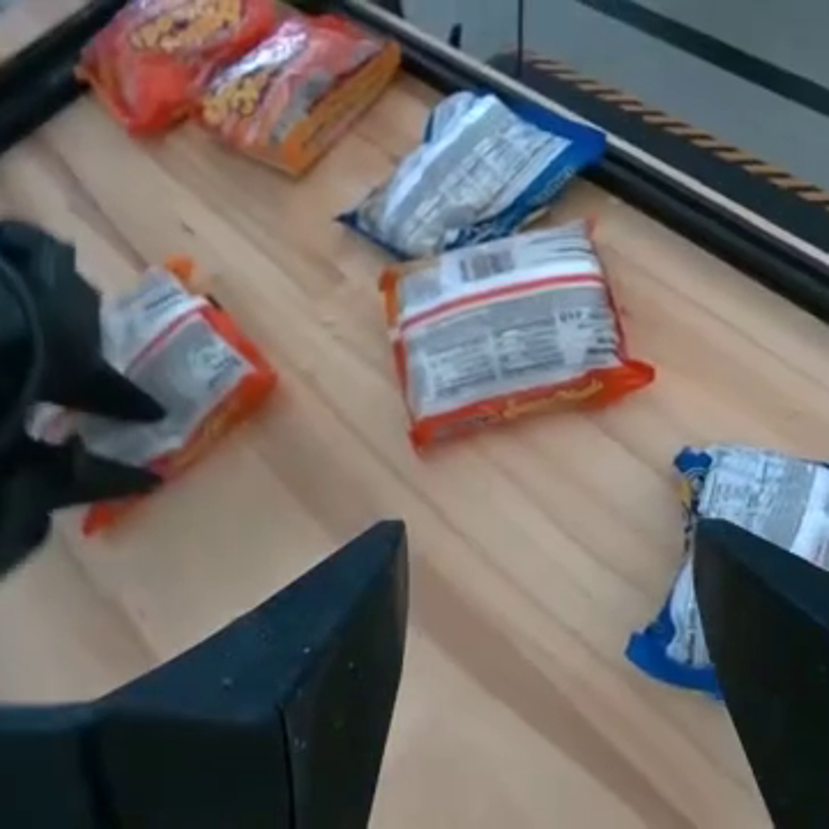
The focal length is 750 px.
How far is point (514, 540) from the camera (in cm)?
39.1
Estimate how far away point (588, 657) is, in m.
0.359
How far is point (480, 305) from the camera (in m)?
0.405
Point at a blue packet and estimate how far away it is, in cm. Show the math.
Location: (491, 164)
Edge pixels: (406, 260), (538, 109)
Span in the image = sqrt((538 - 406)**2 + (260 - 109)**2) = 201 px
Real span ~ 12.9 cm
Distance from the camera = focal length * real span / span in the image = 750 * 12.9 / 201 = 48.1 cm
